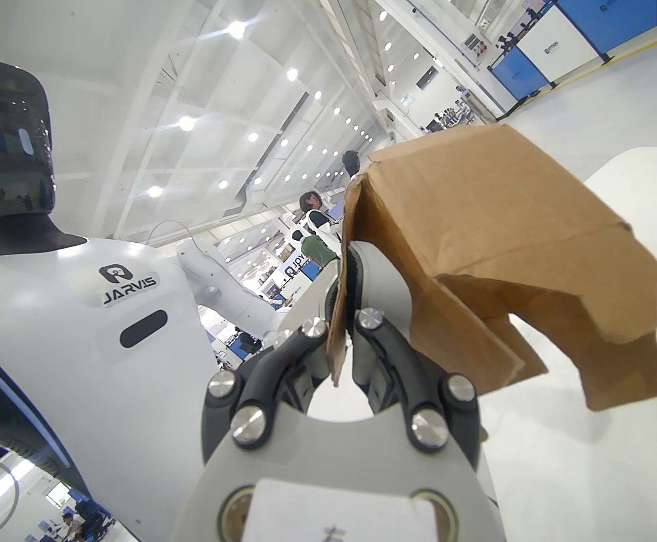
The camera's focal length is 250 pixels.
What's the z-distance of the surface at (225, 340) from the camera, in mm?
4952 millimeters
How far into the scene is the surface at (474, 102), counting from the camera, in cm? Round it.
597 centimeters
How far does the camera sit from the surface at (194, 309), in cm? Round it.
40 centimeters
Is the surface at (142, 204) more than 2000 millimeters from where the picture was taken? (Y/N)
Y
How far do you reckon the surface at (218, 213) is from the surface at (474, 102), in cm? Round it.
719 centimeters
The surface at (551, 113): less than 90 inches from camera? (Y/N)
N
